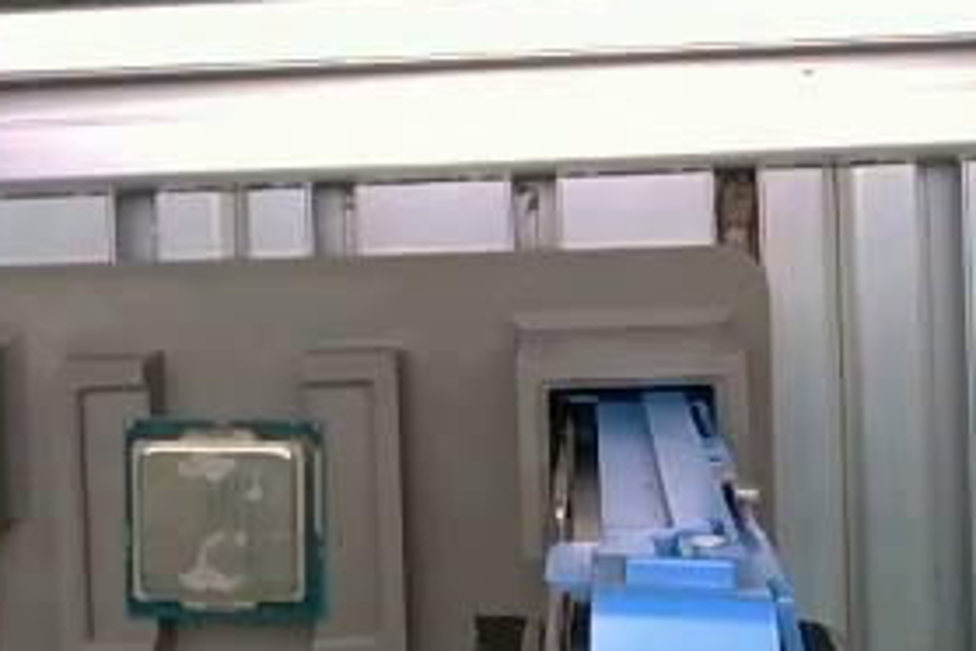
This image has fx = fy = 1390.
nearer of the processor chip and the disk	The disk
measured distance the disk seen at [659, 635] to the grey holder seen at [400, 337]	15.0 cm
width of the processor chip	3.6 cm
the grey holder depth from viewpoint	26.7 cm
